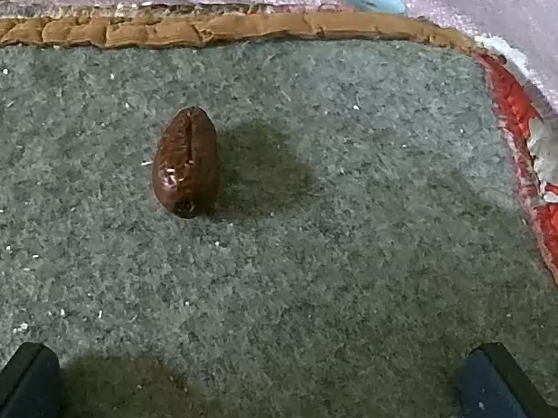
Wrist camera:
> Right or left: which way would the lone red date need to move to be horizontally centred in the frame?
Right
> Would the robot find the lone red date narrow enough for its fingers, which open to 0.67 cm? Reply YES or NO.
NO
